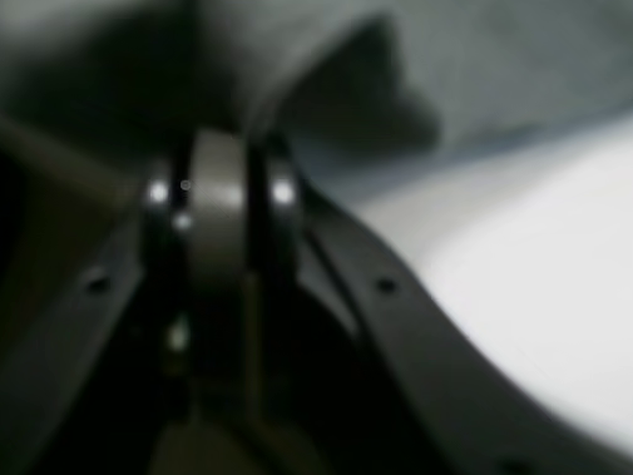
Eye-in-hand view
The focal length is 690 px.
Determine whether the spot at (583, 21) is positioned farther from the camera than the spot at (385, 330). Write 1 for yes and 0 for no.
1
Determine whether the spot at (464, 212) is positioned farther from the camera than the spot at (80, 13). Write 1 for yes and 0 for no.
1
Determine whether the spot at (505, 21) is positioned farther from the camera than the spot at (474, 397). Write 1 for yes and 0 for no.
1
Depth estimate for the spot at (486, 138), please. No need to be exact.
Around 7 in
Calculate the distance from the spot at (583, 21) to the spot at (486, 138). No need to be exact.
Around 2 in
